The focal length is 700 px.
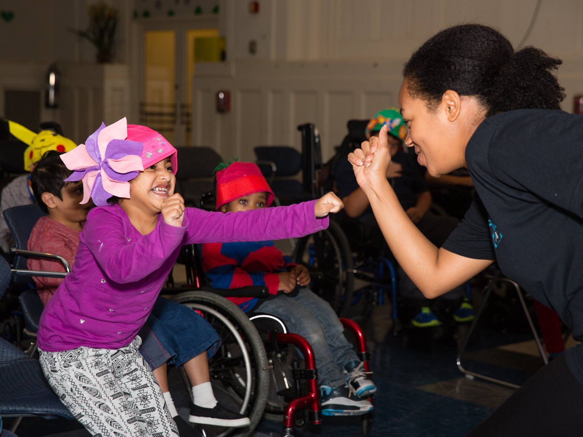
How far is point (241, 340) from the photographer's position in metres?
2.21

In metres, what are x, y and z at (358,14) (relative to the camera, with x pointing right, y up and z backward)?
(0.71, 2.17, -7.44)

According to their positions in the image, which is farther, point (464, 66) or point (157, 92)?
point (157, 92)

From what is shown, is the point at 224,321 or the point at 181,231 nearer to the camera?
the point at 181,231

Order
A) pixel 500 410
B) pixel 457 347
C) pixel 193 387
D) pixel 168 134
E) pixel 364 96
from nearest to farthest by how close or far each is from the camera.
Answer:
pixel 500 410 < pixel 193 387 < pixel 457 347 < pixel 364 96 < pixel 168 134

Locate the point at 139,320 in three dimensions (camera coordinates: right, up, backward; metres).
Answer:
(-0.37, -0.25, -1.71)

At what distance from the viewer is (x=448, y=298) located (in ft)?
12.7

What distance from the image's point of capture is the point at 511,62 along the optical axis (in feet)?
4.09

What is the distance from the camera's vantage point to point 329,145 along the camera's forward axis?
299 inches

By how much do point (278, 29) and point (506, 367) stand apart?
217 inches

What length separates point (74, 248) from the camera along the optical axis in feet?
8.31

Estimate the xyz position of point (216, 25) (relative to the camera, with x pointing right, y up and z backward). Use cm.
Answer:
(-100, 258, -930)

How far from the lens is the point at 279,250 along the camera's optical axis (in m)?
2.78

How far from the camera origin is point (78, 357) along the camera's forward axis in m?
1.65

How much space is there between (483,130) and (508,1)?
18.6 feet

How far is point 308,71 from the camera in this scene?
25.2 ft

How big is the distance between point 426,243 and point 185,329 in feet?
3.30

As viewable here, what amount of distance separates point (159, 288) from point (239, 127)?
271 inches

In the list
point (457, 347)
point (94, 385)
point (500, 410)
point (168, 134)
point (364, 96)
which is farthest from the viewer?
point (168, 134)

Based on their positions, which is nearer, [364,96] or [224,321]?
[224,321]

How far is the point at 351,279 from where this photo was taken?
11.7 feet

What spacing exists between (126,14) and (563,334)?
27.0 ft

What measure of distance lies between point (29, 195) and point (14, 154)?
72 centimetres
